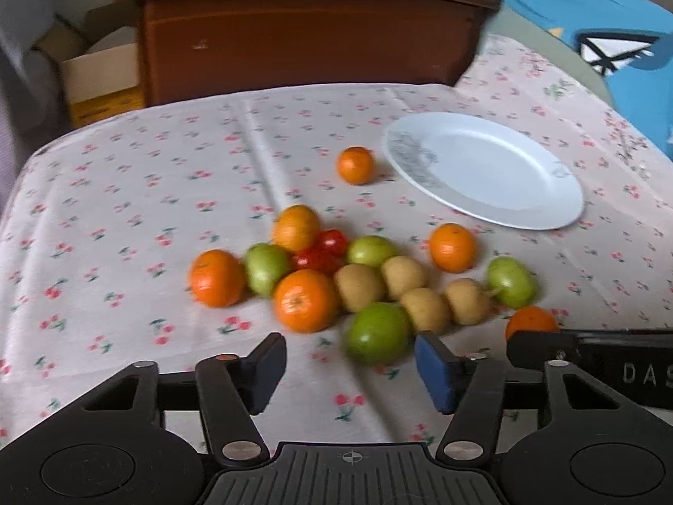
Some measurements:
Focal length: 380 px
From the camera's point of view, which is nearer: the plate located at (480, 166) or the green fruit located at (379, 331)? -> It's the green fruit.
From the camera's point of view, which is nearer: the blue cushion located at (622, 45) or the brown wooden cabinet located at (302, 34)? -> It's the blue cushion.
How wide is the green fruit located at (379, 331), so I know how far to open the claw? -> 3.5 centimeters or so.
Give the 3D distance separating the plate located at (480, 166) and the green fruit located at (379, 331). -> 23.4 centimeters or so.
